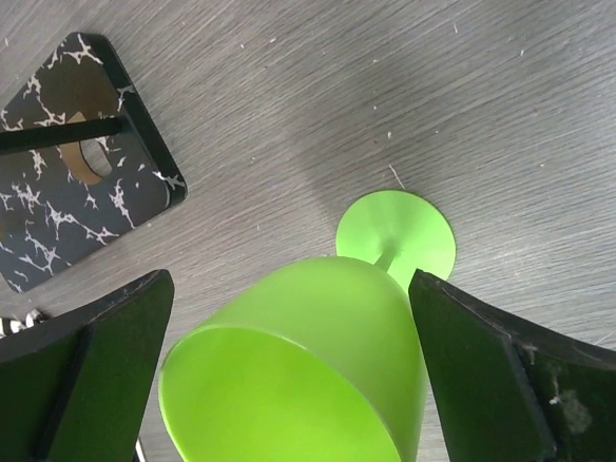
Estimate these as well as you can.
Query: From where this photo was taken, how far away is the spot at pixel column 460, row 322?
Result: The spot at pixel column 460, row 322 lies at roughly 10.7 centimetres from the camera.
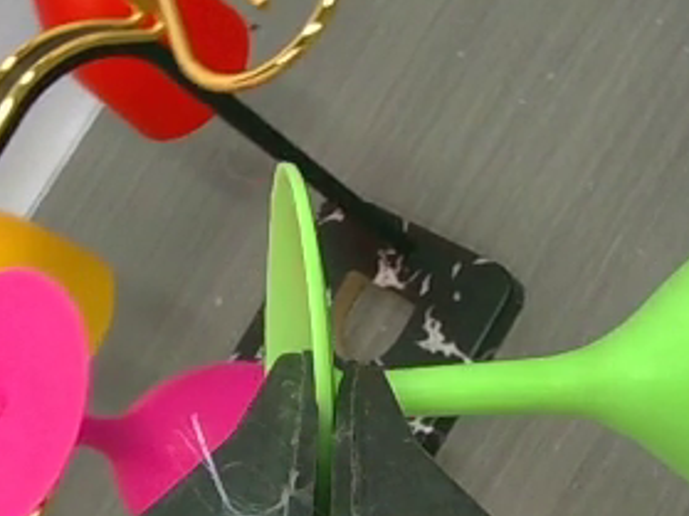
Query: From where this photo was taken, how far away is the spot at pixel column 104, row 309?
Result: The spot at pixel column 104, row 309 lies at roughly 48.8 centimetres from the camera.
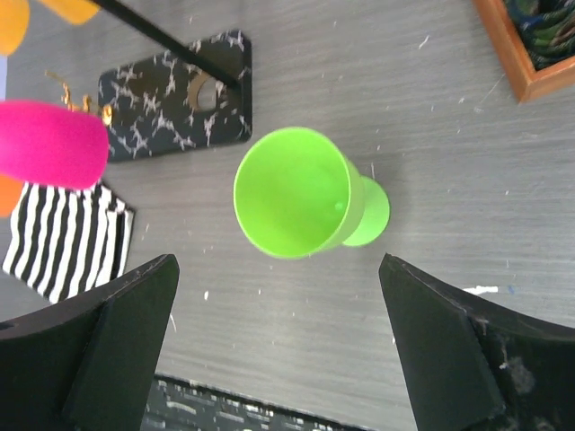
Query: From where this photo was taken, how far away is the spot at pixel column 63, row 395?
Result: The spot at pixel column 63, row 395 lies at roughly 7.3 centimetres from the camera.
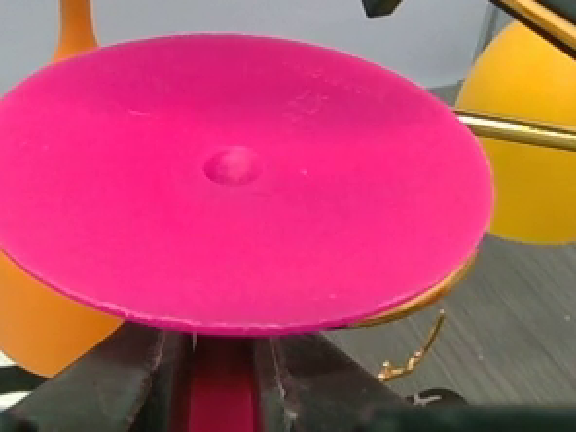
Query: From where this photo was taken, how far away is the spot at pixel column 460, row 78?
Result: The spot at pixel column 460, row 78 lies at roughly 78.3 centimetres from the camera.
